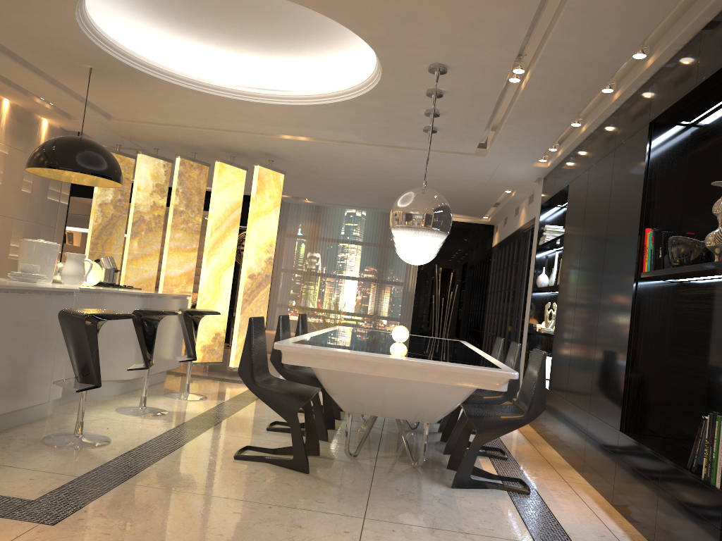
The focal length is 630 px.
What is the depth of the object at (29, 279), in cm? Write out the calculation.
Opposite edges: (7, 276), (47, 279)
Actual size ≈ 28.7 cm
Size in pixels = √((47 - 7)² + (279 - 276)²) = 40 px
Distance from the camera = focal length · actual size / size in pixels = 630 · 28.7 / 40 = 452.0 cm
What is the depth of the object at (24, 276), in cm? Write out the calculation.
Opposite edges: (7, 274), (46, 276)
Actual size ≈ 28.6 cm
Size in pixels = √((46 - 7)² + (276 - 274)²) = 39 px
Distance from the camera = focal length · actual size / size in pixels = 630 · 28.6 / 39 = 462.0 cm
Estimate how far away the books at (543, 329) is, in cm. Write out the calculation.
Opposite edges: (532, 327), (554, 327)
Actual size ≈ 23.8 cm
Size in pixels = 554 - 532 = 22 px
Distance from the camera = focal length · actual size / size in pixels = 630 · 23.8 / 22 = 681.5 cm
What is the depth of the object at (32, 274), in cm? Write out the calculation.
Opposite edges: (7, 273), (44, 275)
Actual size ≈ 26.3 cm
Size in pixels = √((44 - 7)² + (275 - 273)²) = 37 px
Distance from the camera = focal length · actual size / size in pixels = 630 · 26.3 / 37 = 447.8 cm
